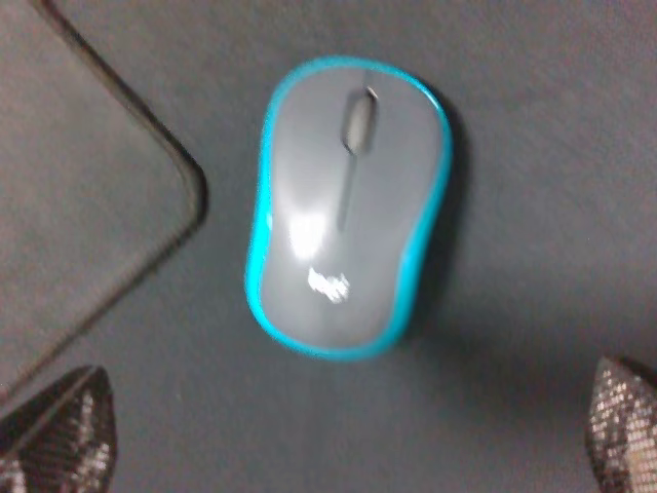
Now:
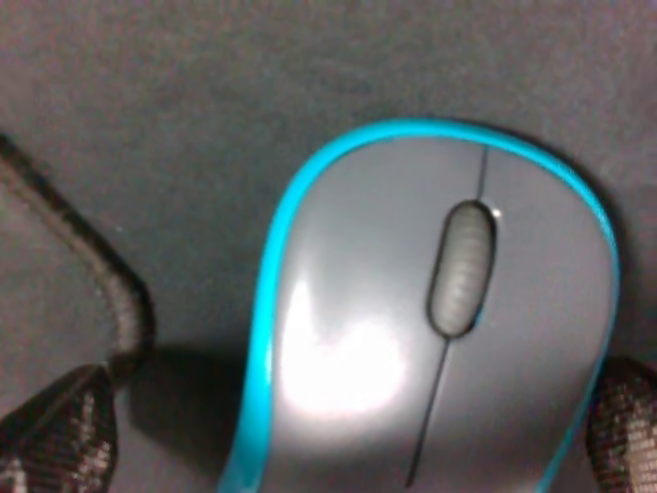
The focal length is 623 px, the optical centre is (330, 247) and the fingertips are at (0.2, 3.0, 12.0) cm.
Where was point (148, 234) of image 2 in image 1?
[204, 140]
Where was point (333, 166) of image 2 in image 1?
[294, 88]
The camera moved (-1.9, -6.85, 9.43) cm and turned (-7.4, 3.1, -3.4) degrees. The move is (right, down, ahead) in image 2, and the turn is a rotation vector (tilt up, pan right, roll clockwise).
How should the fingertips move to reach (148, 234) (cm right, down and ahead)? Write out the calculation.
Match in image 1: (204, 140)
Lens distortion: small
With the camera's turn undone = (204, 140) rotated by (7.4, -3.1, 3.4) degrees = (173, 44)
Shift in y = 44 - 234 = -190 px
Pixels from centre = 44 - 247 = -203 px
Depth = (focal length * move down - pixels from centre * move ahead) / shift = (623 * (-6.85) - (-203) * 9.43) / (-190) = (-4267.55 - (-1914.29)) / (-190) = -2353.26 / (-190) = 12.4 cm
Right of the camera = (x - centre x) * depth / focal length = (148 - 330) * 12.4 / 623 = -3.6 cm
Down from the camera = (y - centre y) * depth / focal length = (234 - 247) * 12.4 / 623 = -0.3 cm
Offset = (right, down, depth) - fingertips = (-3.6, -0.3, 12.4) - (0.2, 3.0, 12.0) = (-3.8, -3.3, 0.4) cm
Is that point where the fingertips would close? no
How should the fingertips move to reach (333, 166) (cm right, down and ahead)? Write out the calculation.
Match in image 1: (294, 88)
Lens distortion: small
With the camera's turn undone = (294, 88) rotated by (7.4, -3.1, 3.4) degrees = (270, -5)
Shift in y = -5 - 166 = -171 px
Pixels from centre = -5 - 247 = -252 px
Depth = (focal length * move down - pixels from centre * move ahead) / shift = (623 * (-6.85) - (-252) * 9.43) / (-171) = (-4267.55 - (-2376.36)) / (-171) = -1891.19 / (-171) = 11.1 cm
Right of the camera = (x - centre x) * depth / focal length = (333 - 330) * 11.1 / 623 = 0.1 cm
Down from the camera = (y - centre y) * depth / focal length = (166 - 247) * 11.1 / 623 = -1.4 cm
Offset = (right, down, depth) - fingertips = (0.1, -1.4, 11.1) - (0.2, 3.0, 12.0) = (-0.1, -4.4, -0.9) cm
Is that point where the fingertips would close? no
